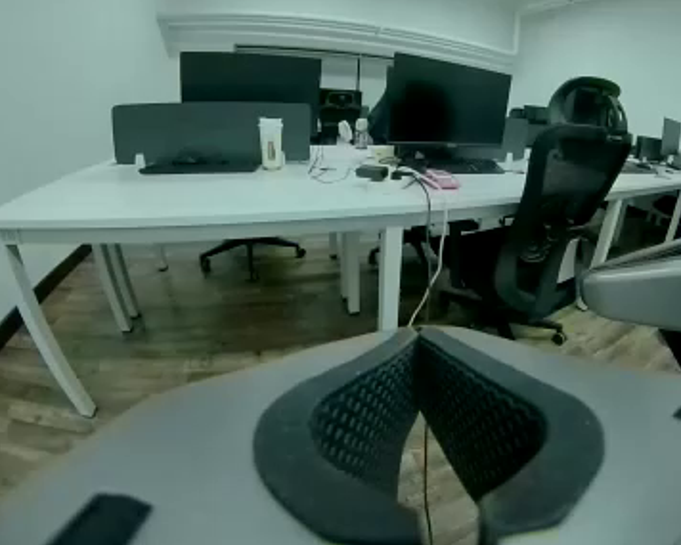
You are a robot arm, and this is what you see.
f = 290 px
Q1. Compared with the spot at pixel (356, 92), is the spot at pixel (417, 318) closer to the camera?
A1. yes

Q2. depth from camera for the spot at pixel (651, 123)
Roughly is fine.
A2. 1.7 m

Q3. Quick one: depth of the spot at pixel (171, 8)? Roughly is fine.
A3. 2.4 m

Q4. Which is closest to the camera between the spot at pixel (603, 31) and the spot at pixel (293, 171)?
A4. the spot at pixel (293, 171)

Q5. is the camera less than 0.9 m away from the spot at pixel (285, 224)
A5. yes

